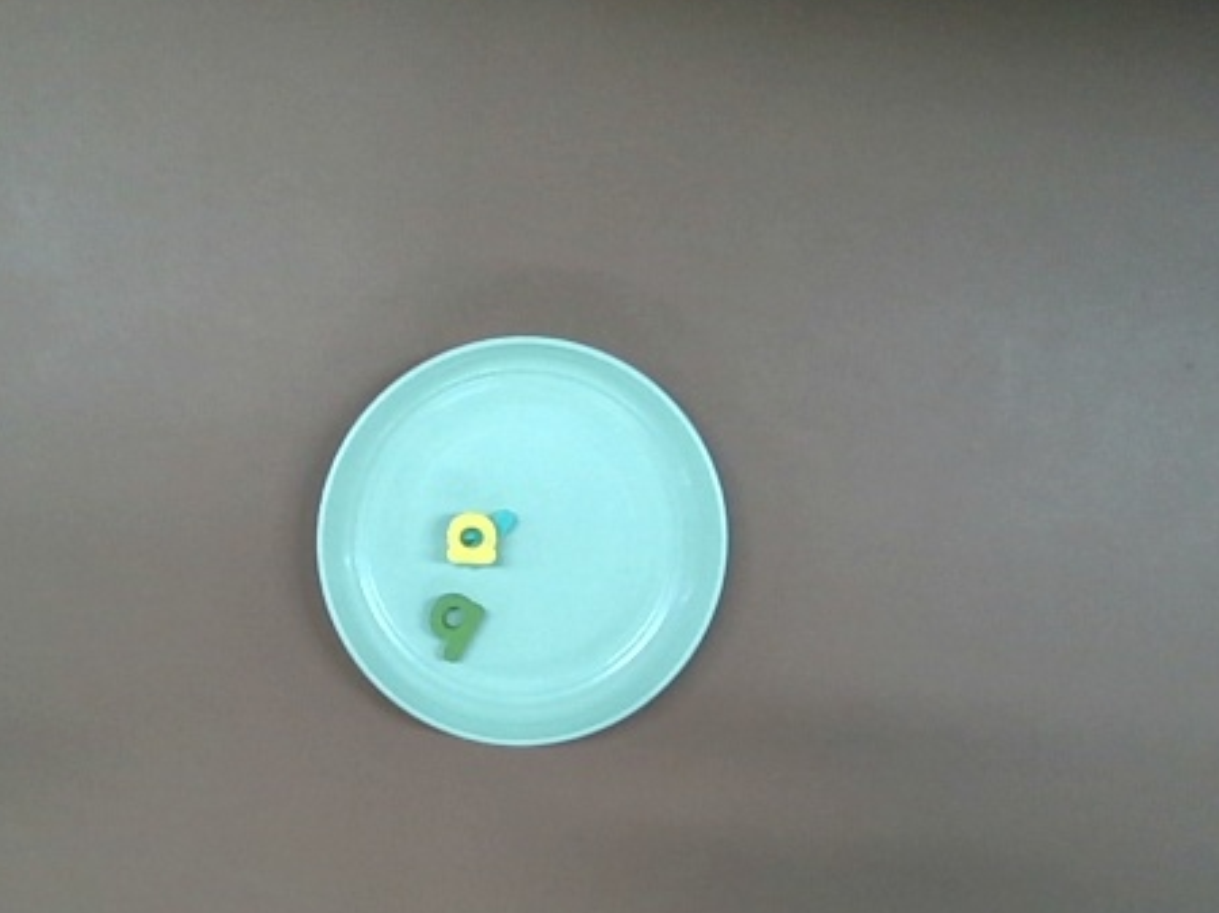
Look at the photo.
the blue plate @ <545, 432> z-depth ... 51.7 centimetres.
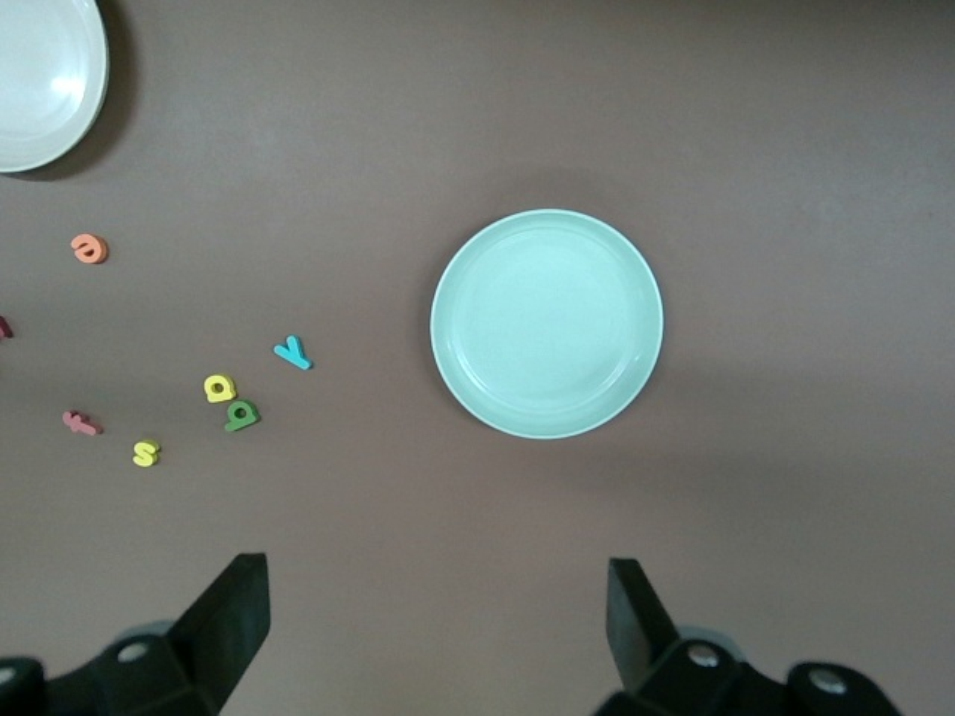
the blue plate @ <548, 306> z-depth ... 50.9 centimetres.
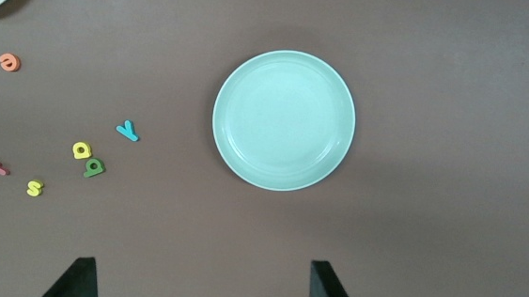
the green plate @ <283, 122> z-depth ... 52.9 centimetres.
